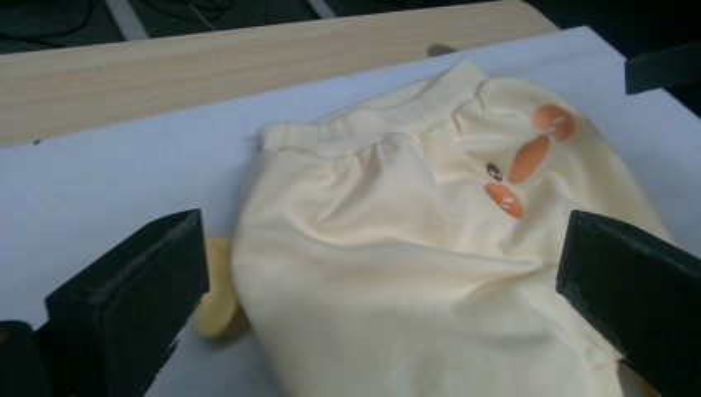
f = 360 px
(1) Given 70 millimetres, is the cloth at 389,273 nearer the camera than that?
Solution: No
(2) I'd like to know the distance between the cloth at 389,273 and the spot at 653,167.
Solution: Roughly 315 millimetres in a straight line.
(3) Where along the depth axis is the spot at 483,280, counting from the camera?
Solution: 200 millimetres, roughly.
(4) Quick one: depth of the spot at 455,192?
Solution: It's about 233 millimetres away.
